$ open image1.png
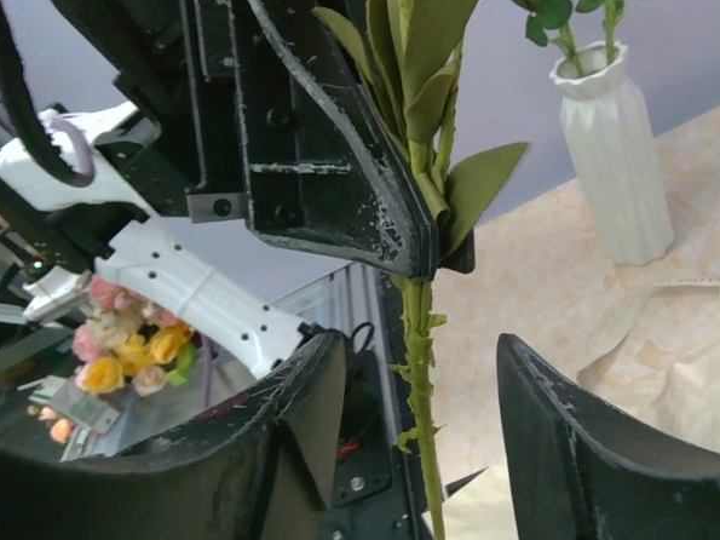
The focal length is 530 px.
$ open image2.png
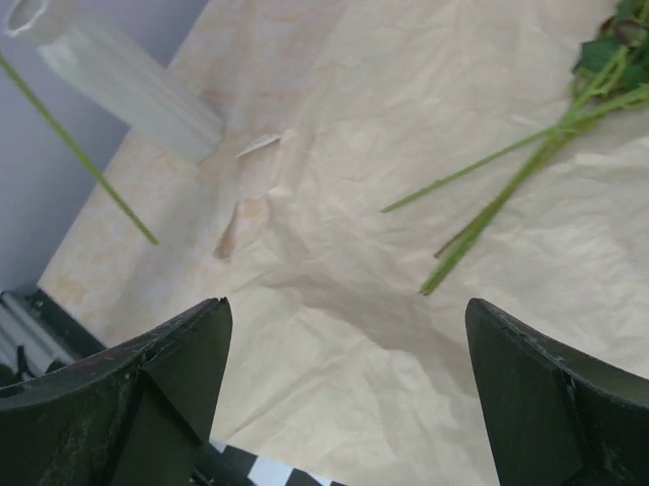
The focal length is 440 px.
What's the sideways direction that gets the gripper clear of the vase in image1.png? Left.
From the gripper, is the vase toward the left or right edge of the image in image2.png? Left.
